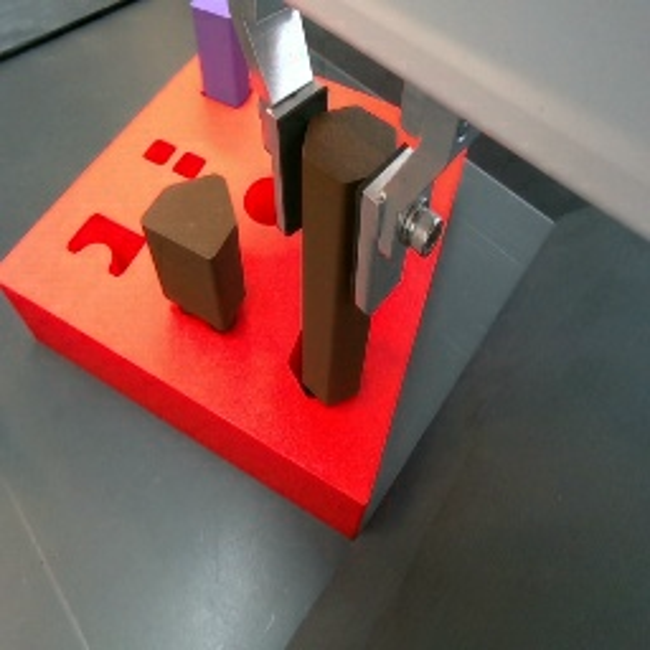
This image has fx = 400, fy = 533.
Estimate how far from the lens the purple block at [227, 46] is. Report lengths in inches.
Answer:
Somewhere near 10.8 inches.
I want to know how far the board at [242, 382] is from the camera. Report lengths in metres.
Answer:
Looks like 0.200 metres.
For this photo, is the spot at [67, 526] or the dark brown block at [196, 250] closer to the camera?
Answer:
The dark brown block at [196, 250] is the nearer one.
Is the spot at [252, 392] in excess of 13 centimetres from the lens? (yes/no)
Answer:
yes
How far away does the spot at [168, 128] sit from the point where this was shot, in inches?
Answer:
It's about 11.3 inches away.
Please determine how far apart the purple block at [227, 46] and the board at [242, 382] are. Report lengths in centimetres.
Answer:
They're about 18.4 centimetres apart.
